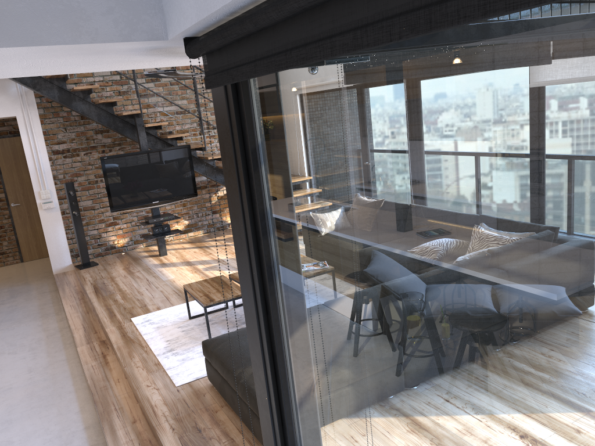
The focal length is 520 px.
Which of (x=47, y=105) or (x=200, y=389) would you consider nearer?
(x=200, y=389)

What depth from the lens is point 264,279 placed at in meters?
1.40

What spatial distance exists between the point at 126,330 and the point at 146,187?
2.64 m

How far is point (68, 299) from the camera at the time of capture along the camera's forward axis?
6258 mm

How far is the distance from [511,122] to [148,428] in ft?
11.1

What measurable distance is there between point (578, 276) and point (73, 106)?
7254mm

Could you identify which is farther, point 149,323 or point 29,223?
point 29,223

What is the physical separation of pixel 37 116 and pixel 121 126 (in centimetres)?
112

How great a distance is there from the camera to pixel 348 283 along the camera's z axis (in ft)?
3.46

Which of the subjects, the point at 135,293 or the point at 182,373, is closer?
the point at 182,373

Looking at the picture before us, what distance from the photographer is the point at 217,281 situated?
15.8 feet

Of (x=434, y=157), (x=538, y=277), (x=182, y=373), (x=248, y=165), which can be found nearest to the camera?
(x=538, y=277)

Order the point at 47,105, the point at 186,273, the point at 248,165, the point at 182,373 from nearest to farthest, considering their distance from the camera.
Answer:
the point at 248,165 < the point at 182,373 < the point at 186,273 < the point at 47,105

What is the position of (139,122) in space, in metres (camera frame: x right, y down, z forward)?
(-2.13, -1.46, 6.94)

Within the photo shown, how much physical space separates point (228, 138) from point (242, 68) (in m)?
0.34

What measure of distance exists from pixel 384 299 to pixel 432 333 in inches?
5.0

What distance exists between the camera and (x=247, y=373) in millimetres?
3064

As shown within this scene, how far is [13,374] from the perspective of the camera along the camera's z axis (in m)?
4.68

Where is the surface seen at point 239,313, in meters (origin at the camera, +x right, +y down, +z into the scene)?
(-0.56, 0.79, 4.93)

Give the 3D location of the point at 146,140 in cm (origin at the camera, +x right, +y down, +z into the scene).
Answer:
(-206, -124, 702)

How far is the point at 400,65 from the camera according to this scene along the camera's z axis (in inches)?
30.9

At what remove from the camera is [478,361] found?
771 mm

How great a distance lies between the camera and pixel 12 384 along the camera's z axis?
450 centimetres
